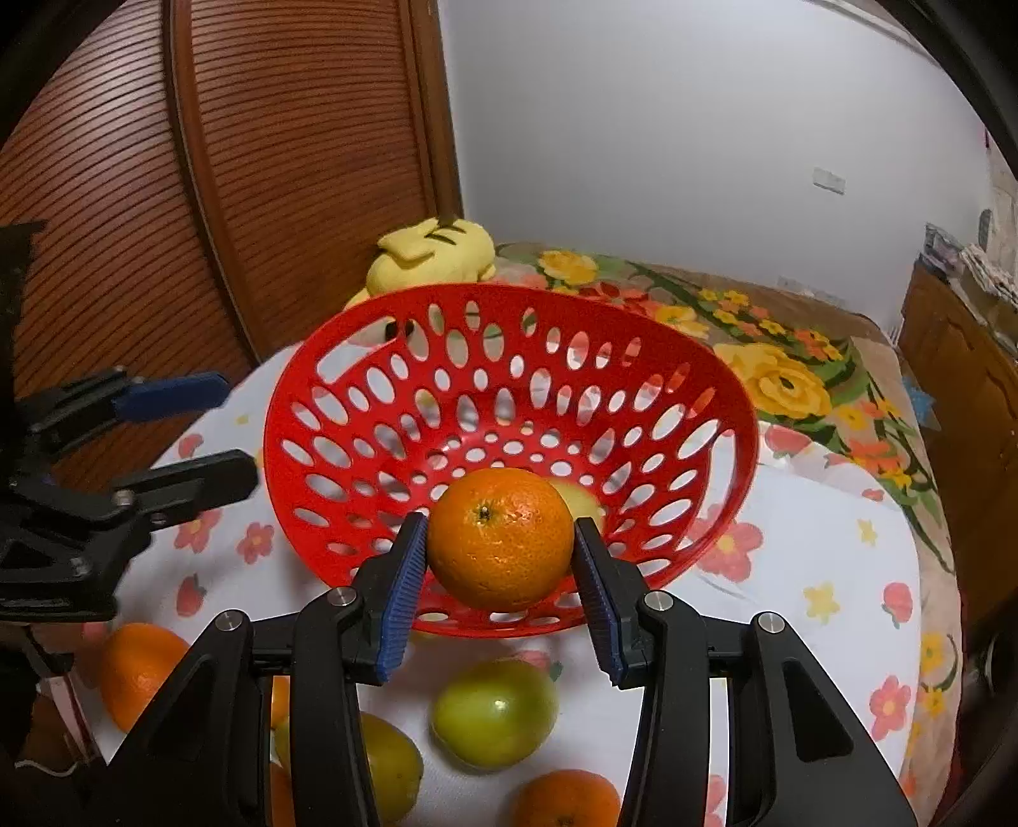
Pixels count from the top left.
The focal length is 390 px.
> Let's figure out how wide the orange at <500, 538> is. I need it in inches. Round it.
2 in.
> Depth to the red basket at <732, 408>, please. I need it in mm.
163 mm.
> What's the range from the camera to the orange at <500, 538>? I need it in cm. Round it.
10 cm.
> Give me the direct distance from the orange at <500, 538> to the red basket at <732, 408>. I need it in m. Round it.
0.13 m.
